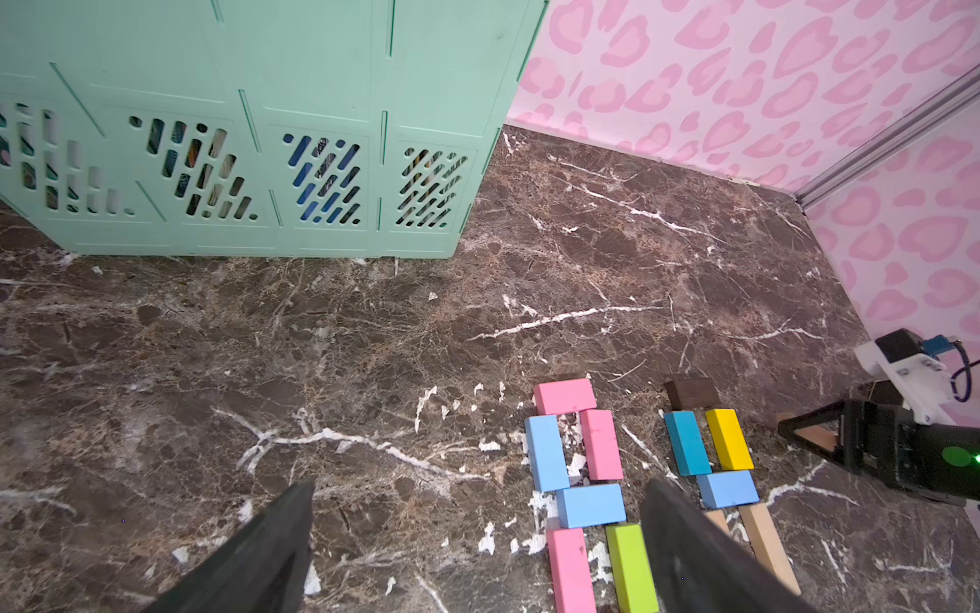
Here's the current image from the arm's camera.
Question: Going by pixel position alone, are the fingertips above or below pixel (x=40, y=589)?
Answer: above

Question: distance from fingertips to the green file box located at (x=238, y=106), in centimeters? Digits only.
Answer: 24.3

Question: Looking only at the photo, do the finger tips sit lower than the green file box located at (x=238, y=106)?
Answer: yes

